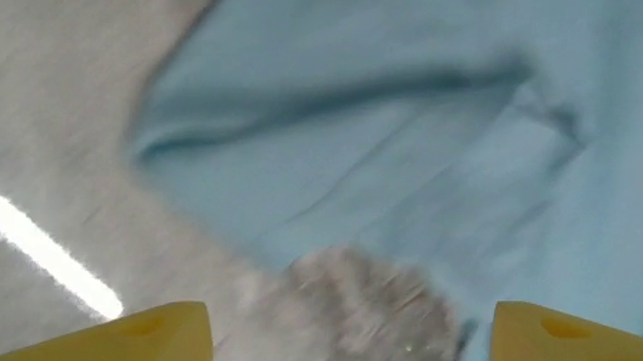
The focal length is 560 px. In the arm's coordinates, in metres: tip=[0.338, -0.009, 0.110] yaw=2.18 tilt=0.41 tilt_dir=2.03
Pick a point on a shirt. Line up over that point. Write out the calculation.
Shirt: at (523, 66)
Where the gripper would land: (222, 96)
Gap right in the picture ≈ 0.114 m
Gap up in the picture ≈ -0.010 m, after correcting for the viewing angle (in raw pixels, the point is above the landing spot)
Picture right, in the arm's axes = (cos(yaw), sin(yaw)) = (cos(2.18), sin(2.18)) = (-0.572, 0.820)
Picture up, in the arm's axes = (-sin(yaw), cos(yaw)) = (-0.820, -0.572)
Move = gap right × picture right + gap up × picture up = 0.114 × (-0.572, 0.820) + (-0.010) × (-0.820, -0.572) = (-0.057, 0.099) m
Target = tip + move = (0.338, -0.009) + (-0.057, 0.099) = (0.281, 0.090) m
Distance to move = √((-0.057)² + 0.099²) = 0.114 m
Lined up before moving (within 0.02 m)? 0.114 ≥ 0.02, so no
